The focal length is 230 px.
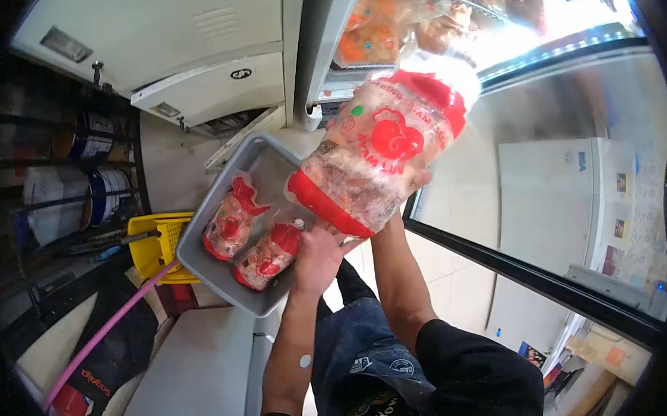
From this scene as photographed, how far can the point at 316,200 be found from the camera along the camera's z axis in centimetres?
24.4

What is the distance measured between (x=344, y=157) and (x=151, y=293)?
1104mm

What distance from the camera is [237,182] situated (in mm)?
608

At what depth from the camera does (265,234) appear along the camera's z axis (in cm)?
67.0

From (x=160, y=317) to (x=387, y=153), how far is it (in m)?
1.11

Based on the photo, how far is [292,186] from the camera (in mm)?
257

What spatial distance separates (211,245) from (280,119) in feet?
1.61

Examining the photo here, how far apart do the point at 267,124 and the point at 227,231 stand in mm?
377

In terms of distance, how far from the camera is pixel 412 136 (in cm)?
23.1

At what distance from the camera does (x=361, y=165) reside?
229 mm

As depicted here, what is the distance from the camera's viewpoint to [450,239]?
0.56 metres

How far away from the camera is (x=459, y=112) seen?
258mm

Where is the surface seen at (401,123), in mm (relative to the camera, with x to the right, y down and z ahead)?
(73, -92, 232)

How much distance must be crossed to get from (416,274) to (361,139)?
236 mm

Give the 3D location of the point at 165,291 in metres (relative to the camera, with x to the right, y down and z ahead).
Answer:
(-0.867, 0.443, 0.915)

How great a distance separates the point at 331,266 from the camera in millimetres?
342

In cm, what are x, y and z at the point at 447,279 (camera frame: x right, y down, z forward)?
(71.3, 45.4, 128.0)
